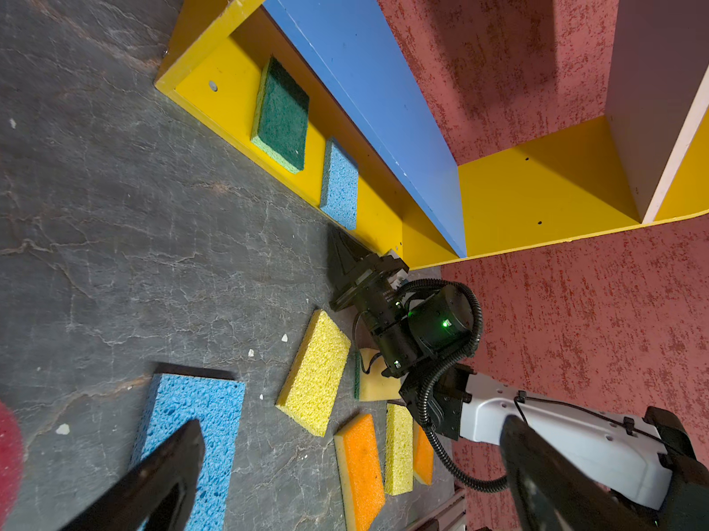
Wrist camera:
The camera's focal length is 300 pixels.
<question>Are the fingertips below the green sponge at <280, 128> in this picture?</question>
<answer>yes</answer>
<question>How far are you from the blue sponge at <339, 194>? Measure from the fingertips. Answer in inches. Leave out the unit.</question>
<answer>15.2</answer>
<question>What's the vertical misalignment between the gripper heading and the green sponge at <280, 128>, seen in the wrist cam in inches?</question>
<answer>up 2.5</answer>
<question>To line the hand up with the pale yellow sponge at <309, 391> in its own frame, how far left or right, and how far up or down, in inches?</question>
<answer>left 1.8, down 7.5</answer>
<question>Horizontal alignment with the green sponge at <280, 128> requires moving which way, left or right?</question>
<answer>left</answer>
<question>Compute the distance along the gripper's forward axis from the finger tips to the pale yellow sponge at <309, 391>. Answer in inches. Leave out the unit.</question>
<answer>7.3</answer>
